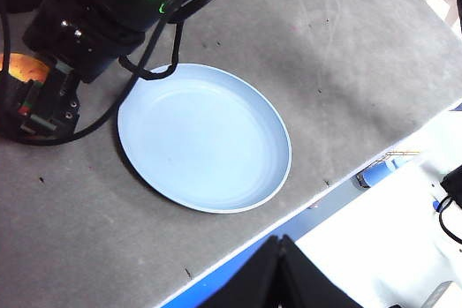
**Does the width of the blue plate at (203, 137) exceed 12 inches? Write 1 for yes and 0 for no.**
0

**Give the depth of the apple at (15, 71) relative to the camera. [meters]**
0.344

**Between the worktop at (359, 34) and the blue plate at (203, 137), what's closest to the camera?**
blue plate

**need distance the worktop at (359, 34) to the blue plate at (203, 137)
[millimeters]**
407

